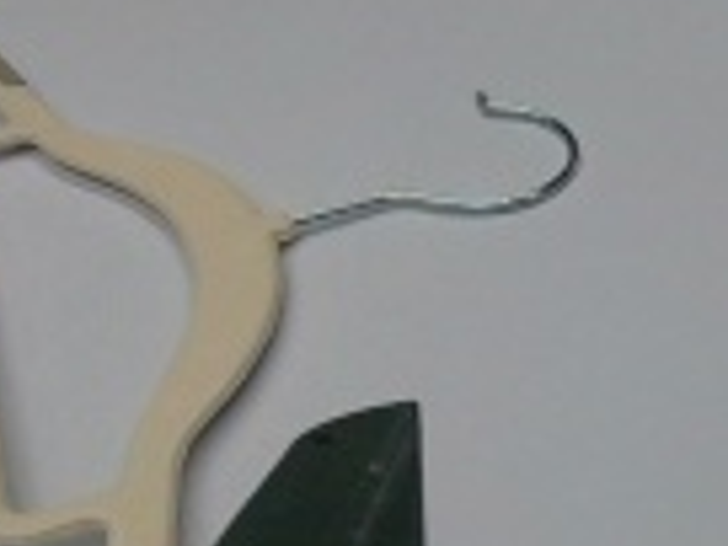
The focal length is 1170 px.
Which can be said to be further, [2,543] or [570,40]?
[570,40]

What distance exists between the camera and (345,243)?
285 millimetres

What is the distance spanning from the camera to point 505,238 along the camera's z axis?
0.277 meters

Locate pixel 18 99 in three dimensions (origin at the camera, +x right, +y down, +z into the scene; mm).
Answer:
(-93, -47, 362)

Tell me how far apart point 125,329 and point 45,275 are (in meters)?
0.032

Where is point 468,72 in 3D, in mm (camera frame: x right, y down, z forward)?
(31, -57, 345)

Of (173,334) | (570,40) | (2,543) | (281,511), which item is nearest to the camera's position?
(281,511)

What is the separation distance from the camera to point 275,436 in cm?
23.6

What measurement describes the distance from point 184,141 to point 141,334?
81 millimetres

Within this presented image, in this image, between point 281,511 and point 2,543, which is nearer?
point 281,511

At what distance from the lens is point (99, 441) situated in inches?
9.55

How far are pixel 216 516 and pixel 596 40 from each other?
0.198 metres

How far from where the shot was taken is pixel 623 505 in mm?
205

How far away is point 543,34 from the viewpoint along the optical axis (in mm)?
357

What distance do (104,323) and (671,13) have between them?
0.195 metres

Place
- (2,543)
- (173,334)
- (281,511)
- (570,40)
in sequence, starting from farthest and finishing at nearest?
(570,40) > (173,334) > (2,543) > (281,511)

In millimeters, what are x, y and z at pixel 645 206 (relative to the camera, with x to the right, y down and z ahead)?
(68, -17, 279)

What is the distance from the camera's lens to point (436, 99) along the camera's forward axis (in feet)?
1.095

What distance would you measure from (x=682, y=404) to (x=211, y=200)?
0.135 m

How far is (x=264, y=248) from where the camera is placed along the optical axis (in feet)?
0.938

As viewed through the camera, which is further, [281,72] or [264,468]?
[281,72]

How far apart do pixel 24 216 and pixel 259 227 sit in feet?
0.200

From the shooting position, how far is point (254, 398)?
246mm
